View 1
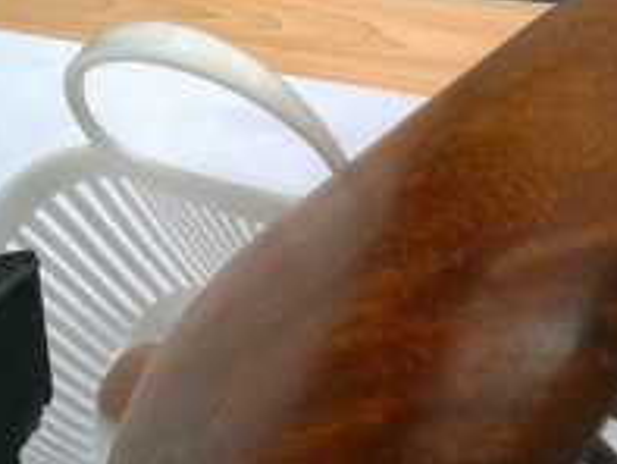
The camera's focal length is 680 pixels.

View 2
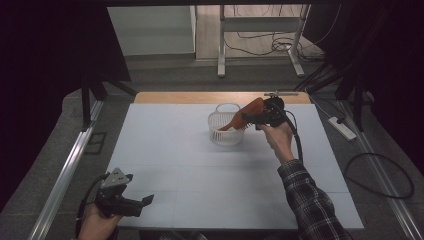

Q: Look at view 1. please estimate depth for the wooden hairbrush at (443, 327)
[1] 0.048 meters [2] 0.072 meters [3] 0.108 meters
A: [1]
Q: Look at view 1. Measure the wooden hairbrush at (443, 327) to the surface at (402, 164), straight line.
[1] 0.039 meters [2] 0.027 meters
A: [2]
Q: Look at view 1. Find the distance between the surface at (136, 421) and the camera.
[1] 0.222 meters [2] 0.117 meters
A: [2]
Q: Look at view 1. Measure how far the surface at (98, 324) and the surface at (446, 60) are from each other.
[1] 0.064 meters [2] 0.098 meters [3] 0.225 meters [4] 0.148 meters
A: [3]
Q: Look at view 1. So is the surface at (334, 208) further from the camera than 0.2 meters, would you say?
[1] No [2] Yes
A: [1]
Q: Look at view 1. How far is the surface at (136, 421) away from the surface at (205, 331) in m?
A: 0.022 meters
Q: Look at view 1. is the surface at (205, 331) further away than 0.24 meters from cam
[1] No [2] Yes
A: [1]
